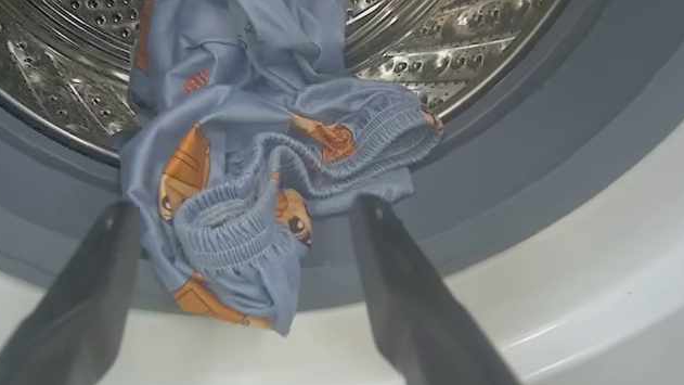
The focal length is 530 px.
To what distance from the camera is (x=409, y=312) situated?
7.9 cm

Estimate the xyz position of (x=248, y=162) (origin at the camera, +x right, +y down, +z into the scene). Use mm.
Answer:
(-39, -13, 225)

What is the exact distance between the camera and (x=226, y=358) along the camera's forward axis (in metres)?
0.25

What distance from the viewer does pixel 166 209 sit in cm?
20.0

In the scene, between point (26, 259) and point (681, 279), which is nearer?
point (26, 259)

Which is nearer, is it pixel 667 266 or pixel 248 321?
pixel 248 321

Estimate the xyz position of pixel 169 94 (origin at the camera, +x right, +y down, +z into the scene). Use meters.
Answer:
(-0.081, -0.046, 0.241)

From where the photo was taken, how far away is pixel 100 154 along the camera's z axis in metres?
0.25

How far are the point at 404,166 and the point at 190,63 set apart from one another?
0.11 metres

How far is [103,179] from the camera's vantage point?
235 millimetres

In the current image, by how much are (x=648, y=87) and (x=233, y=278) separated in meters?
0.16

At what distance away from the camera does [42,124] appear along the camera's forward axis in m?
0.23

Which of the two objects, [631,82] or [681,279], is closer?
[631,82]

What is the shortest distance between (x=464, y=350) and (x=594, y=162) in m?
0.17

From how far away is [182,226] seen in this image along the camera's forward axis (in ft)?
0.61

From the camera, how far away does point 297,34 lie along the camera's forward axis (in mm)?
233

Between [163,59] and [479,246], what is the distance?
6.70 inches
